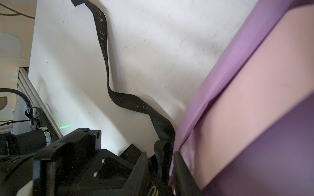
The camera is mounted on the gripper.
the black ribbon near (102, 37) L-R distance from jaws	10.0 cm to the left
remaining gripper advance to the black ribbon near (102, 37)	15.5 cm
